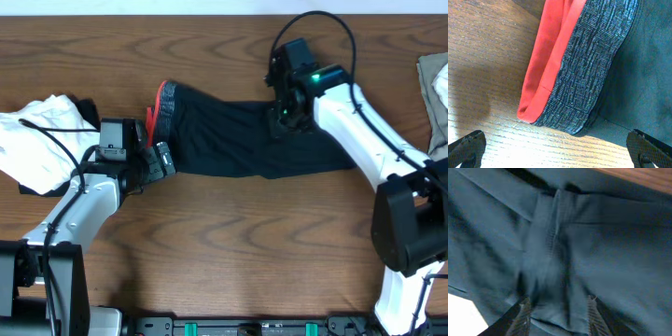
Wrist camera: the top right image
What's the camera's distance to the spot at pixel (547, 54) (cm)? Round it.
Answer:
12 centimeters
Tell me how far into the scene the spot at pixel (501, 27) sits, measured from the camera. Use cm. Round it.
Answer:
11 centimeters
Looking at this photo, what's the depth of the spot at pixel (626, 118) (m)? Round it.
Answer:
0.15 meters
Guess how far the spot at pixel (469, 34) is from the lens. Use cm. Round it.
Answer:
11 centimeters
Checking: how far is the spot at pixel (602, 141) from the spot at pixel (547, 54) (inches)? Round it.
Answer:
4 inches
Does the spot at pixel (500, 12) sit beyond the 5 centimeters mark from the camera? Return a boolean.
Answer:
True
